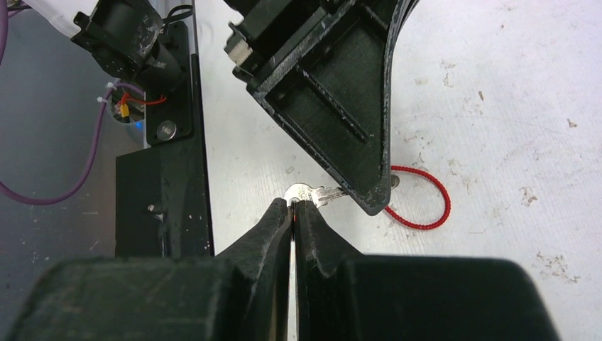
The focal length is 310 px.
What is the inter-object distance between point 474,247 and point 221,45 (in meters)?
0.424

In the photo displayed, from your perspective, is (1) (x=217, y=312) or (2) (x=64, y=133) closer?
(1) (x=217, y=312)

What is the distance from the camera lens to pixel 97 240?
0.409m

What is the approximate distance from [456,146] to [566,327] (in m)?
0.194

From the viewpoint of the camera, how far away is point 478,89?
35.7cm

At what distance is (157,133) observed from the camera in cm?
42.7

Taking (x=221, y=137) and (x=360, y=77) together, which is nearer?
(x=360, y=77)

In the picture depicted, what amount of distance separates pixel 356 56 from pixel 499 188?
26.9 cm

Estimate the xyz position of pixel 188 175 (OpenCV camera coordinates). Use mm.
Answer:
(-145, 7, 405)

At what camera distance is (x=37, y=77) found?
0.527 m

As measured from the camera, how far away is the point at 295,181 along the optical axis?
0.374 metres

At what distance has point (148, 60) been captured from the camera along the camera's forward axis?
0.371 m

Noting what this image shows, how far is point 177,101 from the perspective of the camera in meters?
0.435

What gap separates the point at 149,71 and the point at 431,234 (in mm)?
389

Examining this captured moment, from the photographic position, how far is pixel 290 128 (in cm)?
14.6

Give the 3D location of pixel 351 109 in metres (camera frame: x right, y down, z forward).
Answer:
(0.025, -0.028, 0.145)

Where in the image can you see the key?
(302, 191)

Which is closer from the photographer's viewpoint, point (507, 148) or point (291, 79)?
point (291, 79)
